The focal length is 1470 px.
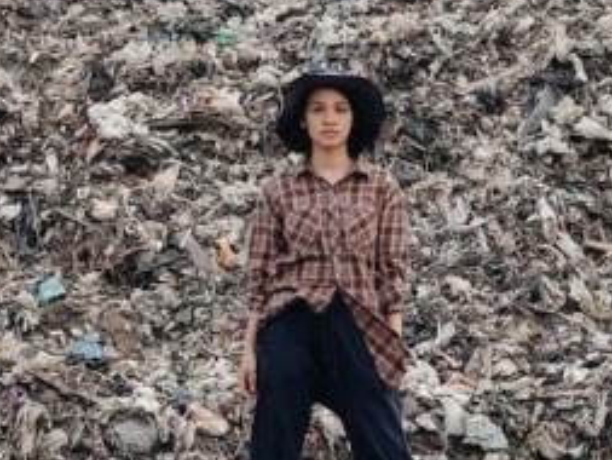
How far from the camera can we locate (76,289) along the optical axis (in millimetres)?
6461

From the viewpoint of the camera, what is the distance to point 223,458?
5.32 meters

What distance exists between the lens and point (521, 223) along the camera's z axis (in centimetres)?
694

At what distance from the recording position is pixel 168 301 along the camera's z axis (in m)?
6.43

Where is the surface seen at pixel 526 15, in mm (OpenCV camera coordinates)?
(1262, -1227, 8419)

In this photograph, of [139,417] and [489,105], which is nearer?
[139,417]

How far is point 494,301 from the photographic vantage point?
6.44m

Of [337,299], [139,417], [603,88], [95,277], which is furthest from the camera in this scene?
[603,88]

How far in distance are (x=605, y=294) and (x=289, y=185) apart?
289cm

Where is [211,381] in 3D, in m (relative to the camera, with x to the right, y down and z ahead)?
(-0.37, 0.59, 5.75)

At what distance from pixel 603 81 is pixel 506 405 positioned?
8.96ft

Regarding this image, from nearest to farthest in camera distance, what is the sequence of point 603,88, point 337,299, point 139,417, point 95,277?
point 337,299 → point 139,417 → point 95,277 → point 603,88

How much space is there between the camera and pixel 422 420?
5.46 meters

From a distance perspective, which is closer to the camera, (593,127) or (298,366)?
(298,366)

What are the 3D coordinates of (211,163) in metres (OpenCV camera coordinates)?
(-0.47, -0.33, 7.38)

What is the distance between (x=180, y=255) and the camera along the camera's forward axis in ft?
21.9

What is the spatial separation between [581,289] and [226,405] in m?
1.86

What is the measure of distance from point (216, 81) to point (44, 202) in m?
1.40

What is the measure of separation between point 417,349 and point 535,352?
496 mm

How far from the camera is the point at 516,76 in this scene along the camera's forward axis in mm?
7877

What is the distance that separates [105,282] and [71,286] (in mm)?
196

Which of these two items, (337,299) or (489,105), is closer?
(337,299)

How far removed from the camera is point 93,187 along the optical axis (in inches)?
281
